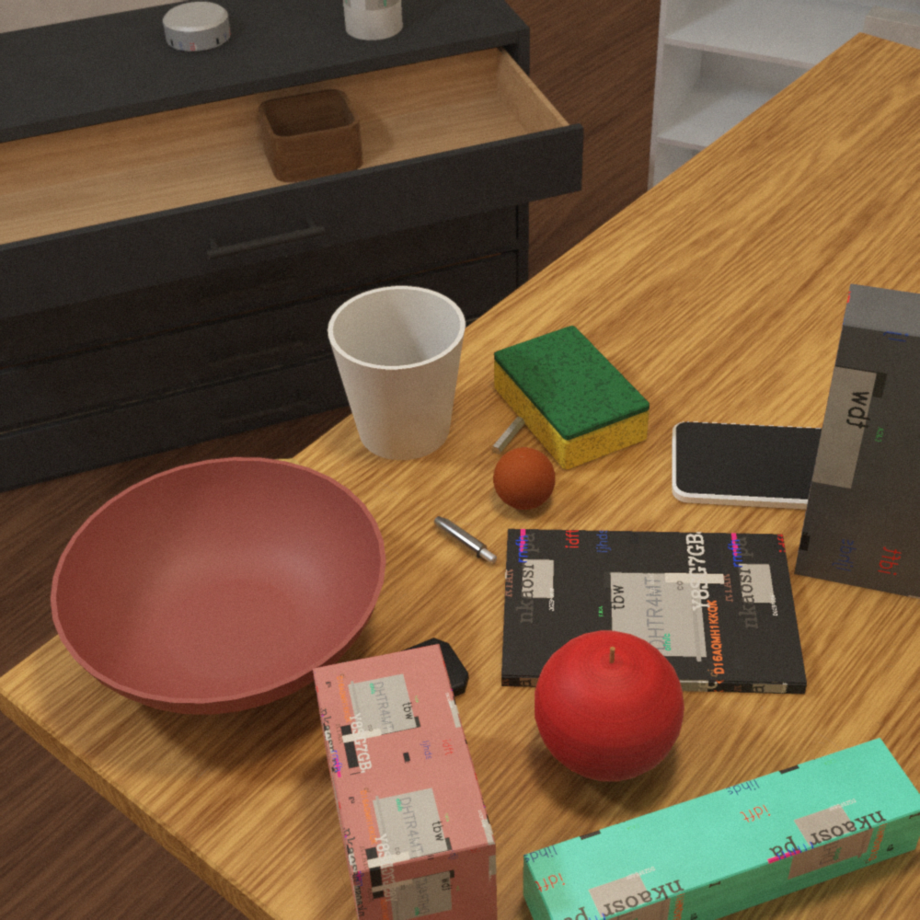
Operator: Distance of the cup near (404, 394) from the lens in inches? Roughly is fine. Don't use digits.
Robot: Thirty-four inches
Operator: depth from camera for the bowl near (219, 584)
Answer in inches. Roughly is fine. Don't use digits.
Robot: Thirty-three inches
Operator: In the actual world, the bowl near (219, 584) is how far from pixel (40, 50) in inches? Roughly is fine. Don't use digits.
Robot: Forty-nine inches
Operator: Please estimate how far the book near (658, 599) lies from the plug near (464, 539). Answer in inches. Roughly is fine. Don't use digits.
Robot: Five inches
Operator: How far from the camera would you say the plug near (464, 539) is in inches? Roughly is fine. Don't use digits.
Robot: Thirty-four inches
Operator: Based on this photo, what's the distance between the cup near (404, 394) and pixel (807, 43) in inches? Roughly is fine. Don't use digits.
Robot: Fifty-two inches
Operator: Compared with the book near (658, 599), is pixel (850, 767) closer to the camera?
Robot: Yes
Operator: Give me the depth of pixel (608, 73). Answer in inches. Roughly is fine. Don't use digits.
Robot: One hundred fifteen inches
